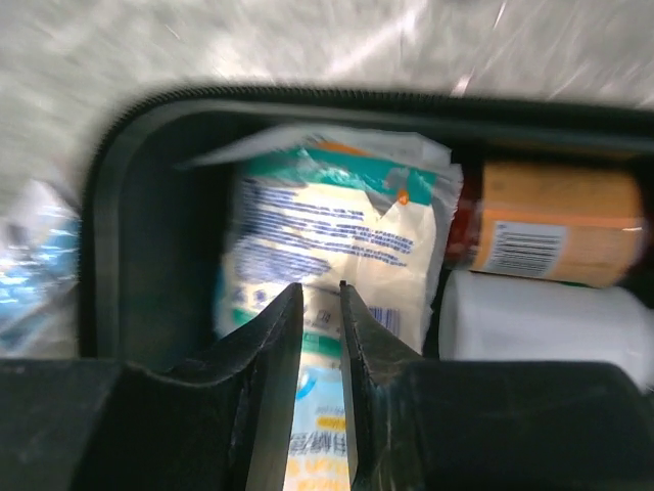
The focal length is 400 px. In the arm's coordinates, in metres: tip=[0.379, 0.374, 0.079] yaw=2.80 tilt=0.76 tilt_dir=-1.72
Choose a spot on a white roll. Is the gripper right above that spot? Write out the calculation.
White roll: at (531, 323)
Going straight down, the gripper lands at: (327, 286)
Error right in the image ≈ 0.074 m
Error up in the image ≈ -0.009 m
Image right, in the arm's axes = (cos(yaw), sin(yaw)) = (cos(2.80), sin(2.80)) = (-0.942, 0.335)
Image up, in the arm's axes = (-sin(yaw), cos(yaw)) = (-0.335, -0.942)
Move = error right × image right + error up × image up = 0.074 × (-0.942, 0.335) + (-0.009) × (-0.335, -0.942) = (-0.067, 0.033) m
Goal = tip + move = (0.379, 0.374) + (-0.067, 0.033) = (0.312, 0.407) m
Length of the move = √((-0.067)² + 0.033²) = 0.075 m
Lined up (within 0.02 m)? 0.075 ≥ 0.02, so no
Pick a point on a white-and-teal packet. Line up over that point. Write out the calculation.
White-and-teal packet: at (327, 246)
Going straight down, the gripper lands at: (327, 286)
Error right in the image ≈ 0.001 m
Error up in the image ≈ 0.016 m
Image right, in the arm's axes = (cos(yaw), sin(yaw)) = (cos(2.80), sin(2.80)) = (-0.942, 0.335)
Image up, in the arm's axes = (-sin(yaw), cos(yaw)) = (-0.335, -0.942)
Move = error right × image right + error up × image up = 0.001 × (-0.942, 0.335) + 0.016 × (-0.335, -0.942) = (-0.006, -0.015) m
Goal = tip + move = (0.379, 0.374) + (-0.006, -0.015) = (0.373, 0.359) m
Length of the move = √((-0.006)² + (-0.015)²) = 0.016 m
Lined up before moving (within 0.02 m)? 0.016 < 0.02, so yes
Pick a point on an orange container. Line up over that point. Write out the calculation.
Orange container: at (557, 229)
Going straight down, the gripper lands at: (327, 286)
Error right in the image ≈ 0.079 m
Error up in the image ≈ 0.025 m
Image right, in the arm's axes = (cos(yaw), sin(yaw)) = (cos(2.80), sin(2.80)) = (-0.942, 0.335)
Image up, in the arm's axes = (-sin(yaw), cos(yaw)) = (-0.335, -0.942)
Move = error right × image right + error up × image up = 0.079 × (-0.942, 0.335) + 0.025 × (-0.335, -0.942) = (-0.083, 0.003) m
Goal = tip + move = (0.379, 0.374) + (-0.083, 0.003) = (0.296, 0.377) m
Length of the move = √((-0.083)² + 0.003²) = 0.083 m
Lined up before moving (within 0.02 m)? 0.083 ≥ 0.02, so no
